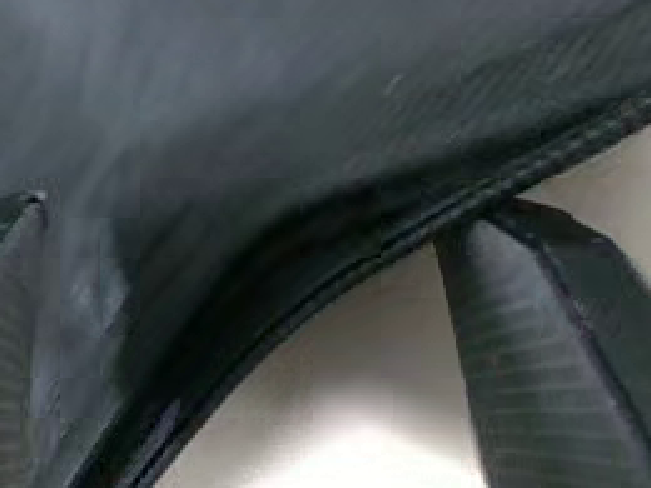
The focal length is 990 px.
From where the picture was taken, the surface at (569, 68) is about 9.6 cm away.
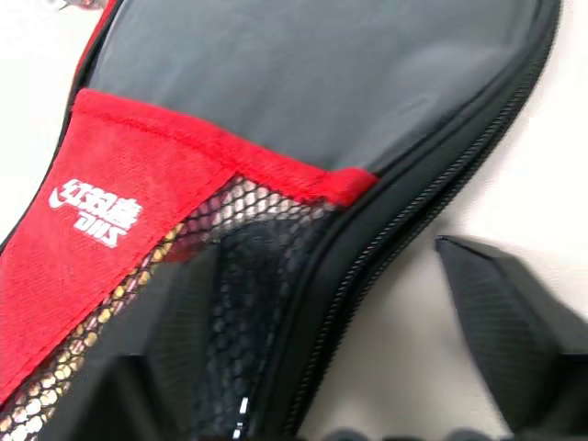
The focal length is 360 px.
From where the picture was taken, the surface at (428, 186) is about 10.3 cm away.
